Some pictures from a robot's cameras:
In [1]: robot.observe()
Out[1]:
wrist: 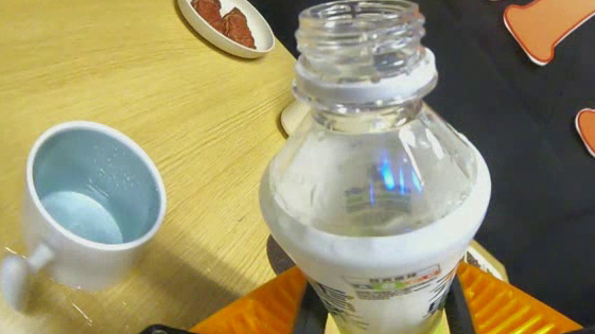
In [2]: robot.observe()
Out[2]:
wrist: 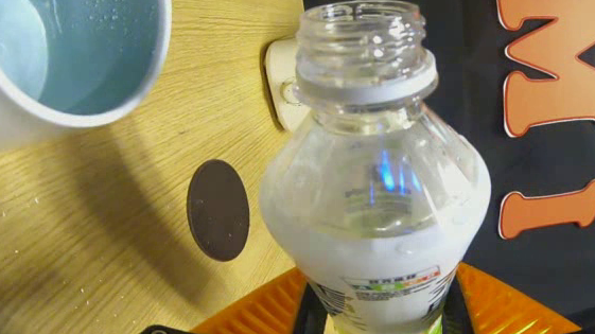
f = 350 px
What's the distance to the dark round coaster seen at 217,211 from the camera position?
33.4 centimetres
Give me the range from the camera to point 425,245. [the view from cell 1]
7.4 centimetres
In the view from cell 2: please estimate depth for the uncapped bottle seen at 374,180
7.8 centimetres
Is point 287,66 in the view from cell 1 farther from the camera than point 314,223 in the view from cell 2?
yes
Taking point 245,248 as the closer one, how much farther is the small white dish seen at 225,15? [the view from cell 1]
22.7 centimetres
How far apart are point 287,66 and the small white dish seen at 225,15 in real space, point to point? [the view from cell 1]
16.4 centimetres
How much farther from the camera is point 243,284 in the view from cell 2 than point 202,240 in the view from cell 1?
4.6 centimetres
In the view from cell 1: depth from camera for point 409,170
7.7 centimetres
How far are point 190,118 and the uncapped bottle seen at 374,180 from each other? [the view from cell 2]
26.5 centimetres
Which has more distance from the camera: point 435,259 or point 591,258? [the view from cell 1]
point 591,258
